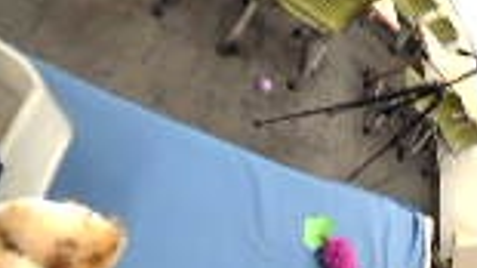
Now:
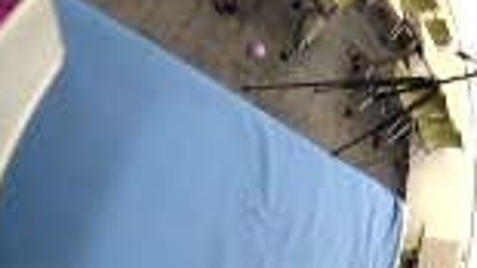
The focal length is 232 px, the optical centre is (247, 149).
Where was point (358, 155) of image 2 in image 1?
[378, 171]
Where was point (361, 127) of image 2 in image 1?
[380, 142]
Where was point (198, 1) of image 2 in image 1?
[201, 48]
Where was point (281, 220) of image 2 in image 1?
[283, 251]
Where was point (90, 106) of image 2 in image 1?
[100, 169]
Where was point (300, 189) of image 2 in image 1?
[299, 220]
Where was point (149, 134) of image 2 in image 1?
[150, 187]
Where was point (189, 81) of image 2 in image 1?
[180, 138]
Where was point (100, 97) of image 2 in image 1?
[107, 161]
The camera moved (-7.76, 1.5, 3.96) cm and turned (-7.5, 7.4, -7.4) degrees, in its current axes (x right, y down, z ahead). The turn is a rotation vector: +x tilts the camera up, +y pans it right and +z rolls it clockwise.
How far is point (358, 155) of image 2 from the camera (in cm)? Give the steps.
Match in image 1: (378, 171)
Lens distortion: too large to triangulate
Estimated depth ≈ 203.2 cm
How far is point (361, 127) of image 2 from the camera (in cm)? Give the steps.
Match in image 1: (380, 142)
Lens distortion: too large to triangulate
Estimated depth ≈ 209.7 cm
